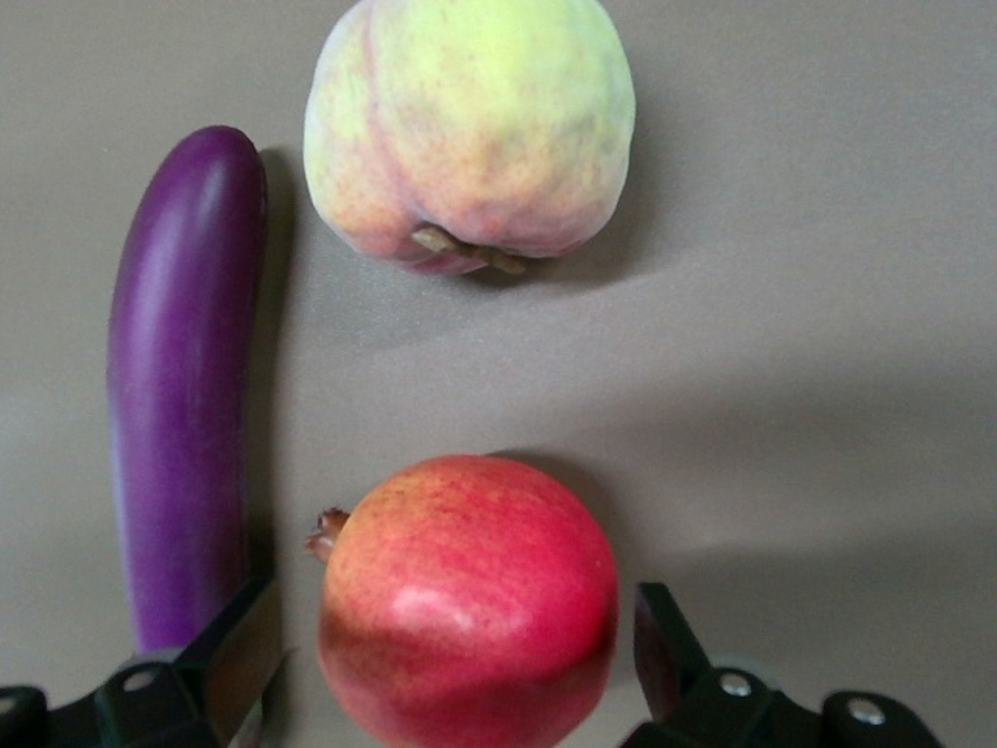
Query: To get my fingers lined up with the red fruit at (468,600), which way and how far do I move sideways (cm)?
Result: right by 0.3cm
